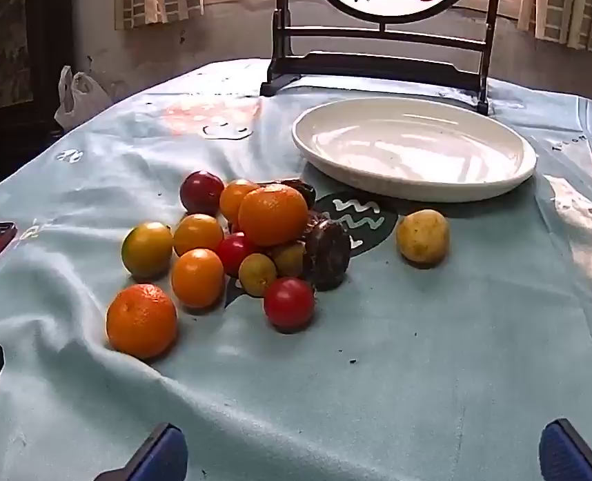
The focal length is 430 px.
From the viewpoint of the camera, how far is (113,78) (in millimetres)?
1558

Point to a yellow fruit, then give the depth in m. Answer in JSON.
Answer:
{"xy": [422, 237], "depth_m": 0.282}

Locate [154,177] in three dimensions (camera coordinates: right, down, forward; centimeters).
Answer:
(-15.3, -7.1, 43.9)

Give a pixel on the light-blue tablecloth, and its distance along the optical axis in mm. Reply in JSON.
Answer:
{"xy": [508, 337], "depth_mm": 227}

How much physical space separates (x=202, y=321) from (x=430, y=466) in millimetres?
161

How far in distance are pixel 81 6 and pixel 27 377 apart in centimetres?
178.3

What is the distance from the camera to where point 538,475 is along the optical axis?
0.150m

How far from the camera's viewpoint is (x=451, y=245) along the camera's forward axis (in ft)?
1.023

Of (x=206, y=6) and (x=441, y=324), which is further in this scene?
(x=206, y=6)

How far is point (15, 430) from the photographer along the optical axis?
182 millimetres

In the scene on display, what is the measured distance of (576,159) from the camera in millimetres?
432

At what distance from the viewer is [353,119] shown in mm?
509

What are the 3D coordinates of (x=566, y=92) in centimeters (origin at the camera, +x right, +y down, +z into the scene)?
(79.5, -49.3, 105.7)

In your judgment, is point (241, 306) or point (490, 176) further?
point (490, 176)

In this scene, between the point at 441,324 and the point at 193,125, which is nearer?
the point at 441,324

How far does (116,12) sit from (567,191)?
1.459 meters

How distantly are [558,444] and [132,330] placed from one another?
21.3 centimetres

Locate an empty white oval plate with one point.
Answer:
(508,177)

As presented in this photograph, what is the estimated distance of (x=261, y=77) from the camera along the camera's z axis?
0.781m

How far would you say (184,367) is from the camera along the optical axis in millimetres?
229
